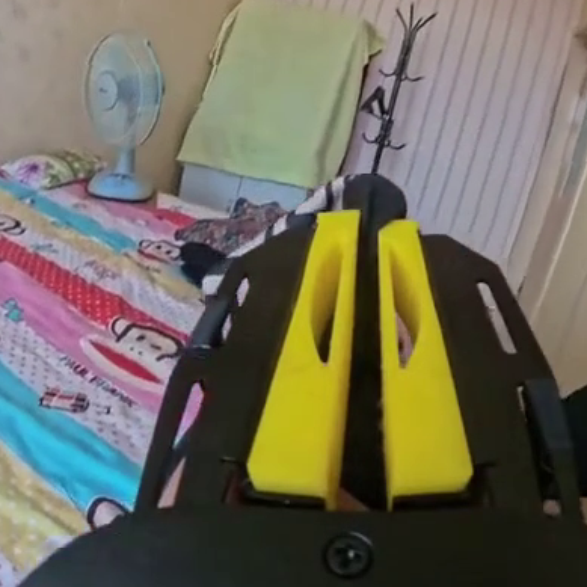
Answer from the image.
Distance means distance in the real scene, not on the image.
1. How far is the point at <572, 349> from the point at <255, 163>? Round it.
2.0 m.
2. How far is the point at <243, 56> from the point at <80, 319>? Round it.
2.2 m.
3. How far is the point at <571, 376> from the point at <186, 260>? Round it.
1.4 m.
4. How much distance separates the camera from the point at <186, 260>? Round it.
1.2 m.
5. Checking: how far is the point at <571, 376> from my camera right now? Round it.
1.4 m.
